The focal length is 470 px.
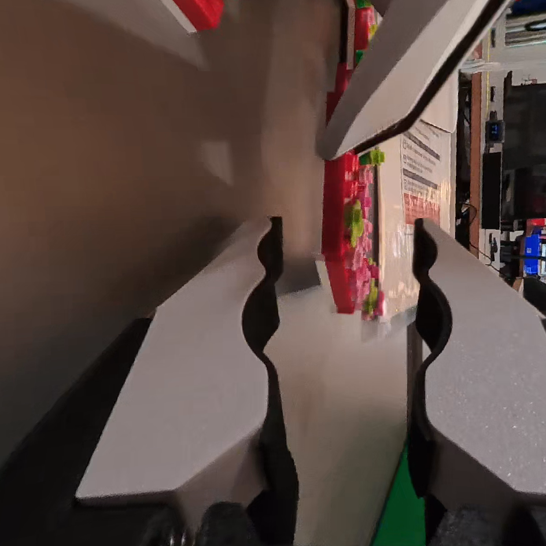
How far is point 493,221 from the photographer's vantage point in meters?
1.457

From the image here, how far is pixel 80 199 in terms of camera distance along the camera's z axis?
10.7 cm

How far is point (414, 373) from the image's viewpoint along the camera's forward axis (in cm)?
35.8

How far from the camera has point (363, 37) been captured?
208mm

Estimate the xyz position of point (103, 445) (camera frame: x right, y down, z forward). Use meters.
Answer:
(-0.024, 0.026, 0.075)

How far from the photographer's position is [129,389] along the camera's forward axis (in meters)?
0.084

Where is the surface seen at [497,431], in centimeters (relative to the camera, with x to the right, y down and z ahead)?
(3.5, 2.4, 6.7)

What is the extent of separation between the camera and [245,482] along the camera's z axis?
0.073m

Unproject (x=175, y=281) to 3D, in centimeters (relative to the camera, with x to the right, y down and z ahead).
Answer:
(-2.4, 0.2, 13.2)

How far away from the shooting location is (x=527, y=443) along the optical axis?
64 millimetres

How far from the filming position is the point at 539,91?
225.4 cm

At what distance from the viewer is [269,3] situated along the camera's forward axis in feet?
0.529
